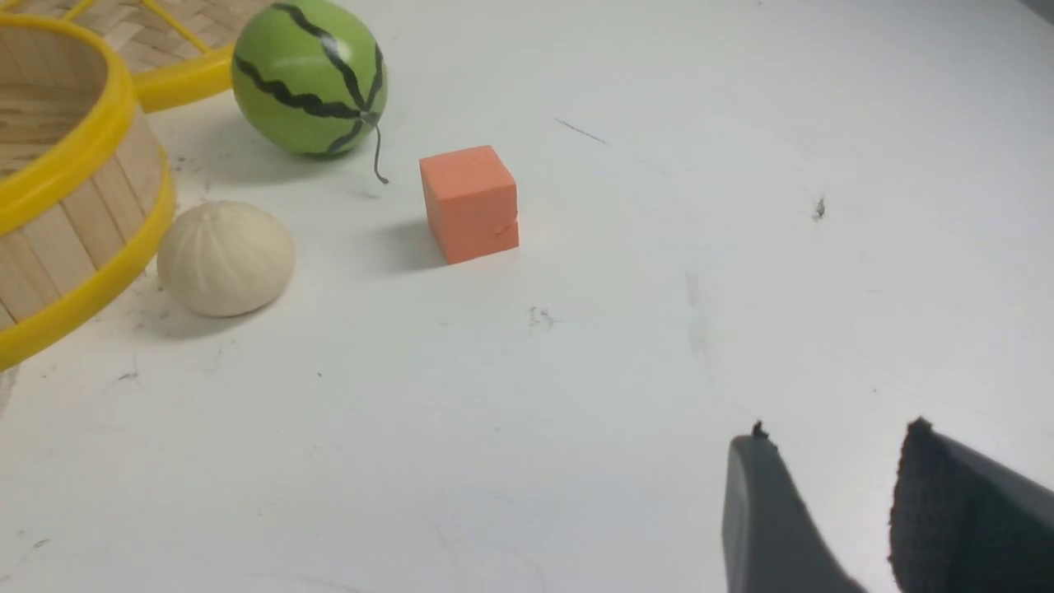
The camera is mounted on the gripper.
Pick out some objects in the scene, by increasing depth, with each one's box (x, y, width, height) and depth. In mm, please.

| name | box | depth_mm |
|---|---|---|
| toy steamed bun | [156, 202, 139, 115] | 290 |
| bamboo steamer basket | [0, 13, 175, 358] | 297 |
| orange block | [420, 146, 99, 118] | 317 |
| green toy watermelon | [231, 0, 157, 184] | 357 |
| bamboo steamer basket | [0, 0, 273, 113] | 452 |

